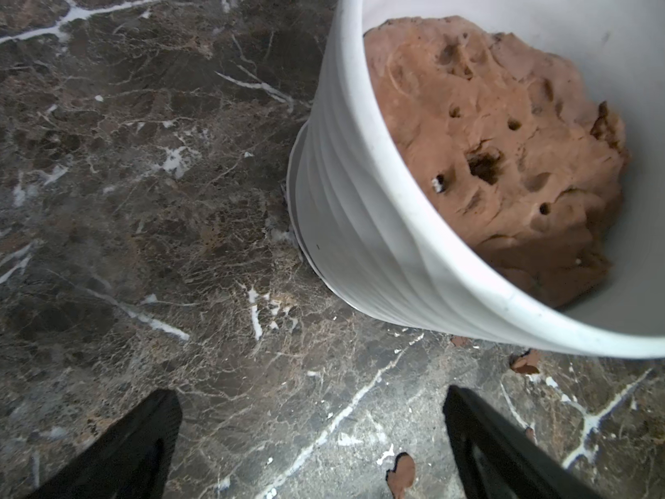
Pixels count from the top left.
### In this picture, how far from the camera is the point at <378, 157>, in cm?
Depth: 8.5 cm.

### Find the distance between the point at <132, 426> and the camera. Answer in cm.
7.4 cm or so.

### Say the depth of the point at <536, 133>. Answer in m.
It's roughly 0.171 m from the lens.

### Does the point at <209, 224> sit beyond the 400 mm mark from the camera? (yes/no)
No.

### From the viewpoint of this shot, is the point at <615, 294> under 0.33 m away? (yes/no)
Yes.

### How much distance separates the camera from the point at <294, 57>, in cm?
Roughly 28.6 cm.

